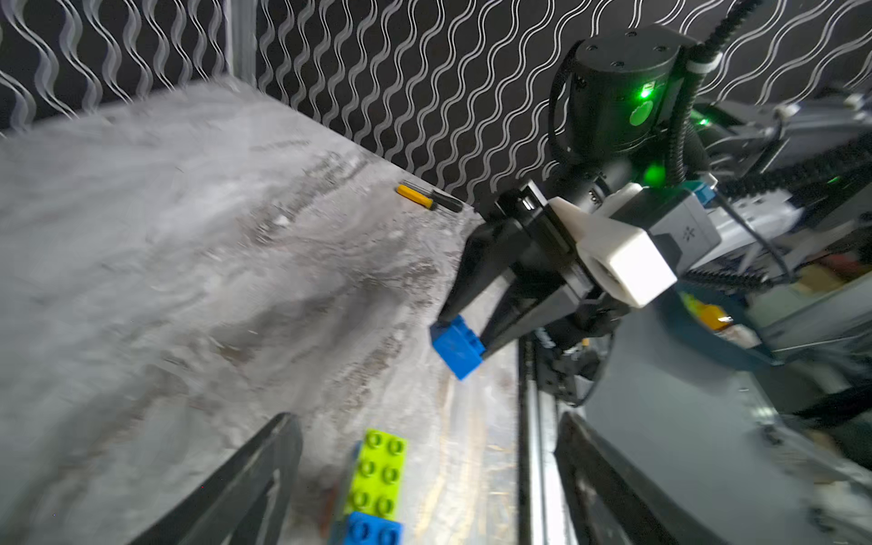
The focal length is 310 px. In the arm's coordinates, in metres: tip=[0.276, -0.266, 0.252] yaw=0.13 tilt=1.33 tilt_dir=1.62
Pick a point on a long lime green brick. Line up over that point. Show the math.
Long lime green brick: at (374, 492)
Where the gripper would land: (362, 516)
Offset right in the picture ≈ 0.008 m
Offset up in the picture ≈ 0.015 m
Picture right, in the arm's axes = (cos(yaw), sin(yaw)) = (cos(0.13), sin(0.13)) = (0.992, 0.130)
Picture up, in the arm's axes = (-sin(yaw), cos(yaw)) = (-0.130, 0.992)
Move = offset right · picture right + offset up · picture up = 0.008 · (0.992, 0.130) + 0.015 · (-0.130, 0.992) = (0.006, 0.016) m
Target = tip + move = (0.276, -0.266) + (0.006, 0.016) = (0.282, -0.250) m
Distance to move = √(0.006² + 0.016²) = 0.017 m
Lined up before moving (within 0.02 m)? 0.017 < 0.02, so yes
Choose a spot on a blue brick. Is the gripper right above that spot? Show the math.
Blue brick: at (458, 345)
Where the gripper would land: (362, 516)
Offset right in the picture ≈ 0.044 m
Offset up in the picture ≈ 0.082 m
Picture right, in the arm's axes = (cos(yaw), sin(yaw)) = (cos(0.13), sin(0.13)) = (0.992, 0.130)
Picture up, in the arm's axes = (-sin(yaw), cos(yaw)) = (-0.130, 0.992)
Move = offset right · picture right + offset up · picture up = 0.044 · (0.992, 0.130) + 0.082 · (-0.130, 0.992) = (0.033, 0.087) m
Target = tip + move = (0.276, -0.266) + (0.033, 0.087) = (0.309, -0.179) m
Distance to move = √(0.033² + 0.087²) = 0.093 m
Lined up (within 0.02 m)? 0.093 ≥ 0.02, so no
